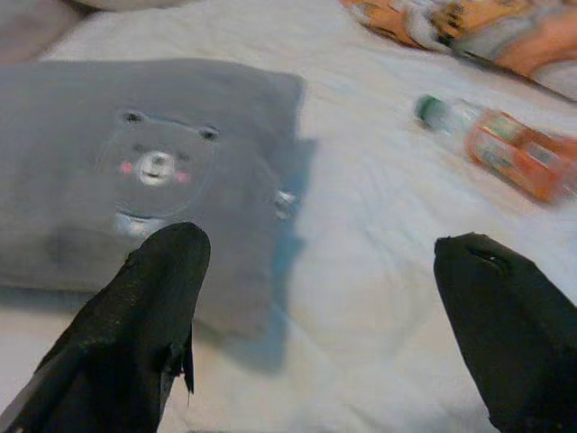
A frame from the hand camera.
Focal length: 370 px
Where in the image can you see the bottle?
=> x=510, y=149
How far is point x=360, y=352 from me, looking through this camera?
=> 11.2 inches.
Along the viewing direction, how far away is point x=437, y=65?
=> 22.7 inches.
